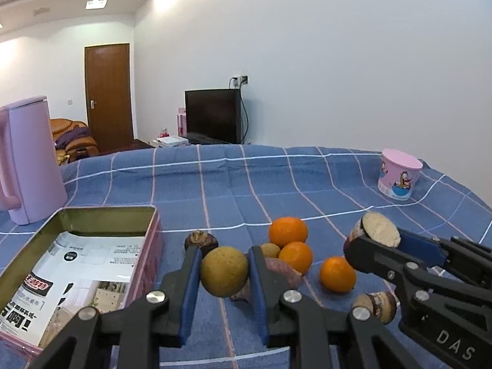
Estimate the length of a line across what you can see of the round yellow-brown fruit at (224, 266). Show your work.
Physical size ≈ 2.6 cm
Edges: (224, 246), (224, 297)
Size in pixels = 297 − 246 = 51 px
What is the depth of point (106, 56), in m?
3.24
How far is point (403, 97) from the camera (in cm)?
77.7
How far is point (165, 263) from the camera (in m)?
0.24
